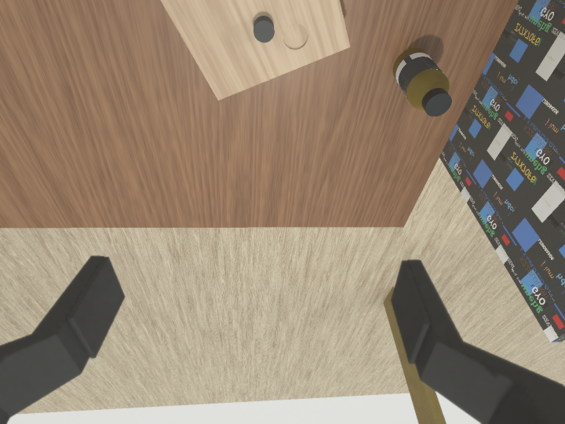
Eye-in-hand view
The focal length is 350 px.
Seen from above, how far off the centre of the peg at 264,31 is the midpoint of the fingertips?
4.4cm

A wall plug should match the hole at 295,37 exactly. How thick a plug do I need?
2.7cm

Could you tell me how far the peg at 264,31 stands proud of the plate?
1.4cm

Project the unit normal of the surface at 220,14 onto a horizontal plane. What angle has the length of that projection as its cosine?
90 degrees

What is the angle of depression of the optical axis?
43 degrees

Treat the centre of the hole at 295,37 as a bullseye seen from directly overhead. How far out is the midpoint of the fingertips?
7.1cm

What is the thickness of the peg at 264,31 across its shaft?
2.2cm

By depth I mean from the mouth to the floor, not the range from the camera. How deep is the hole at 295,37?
0.3cm

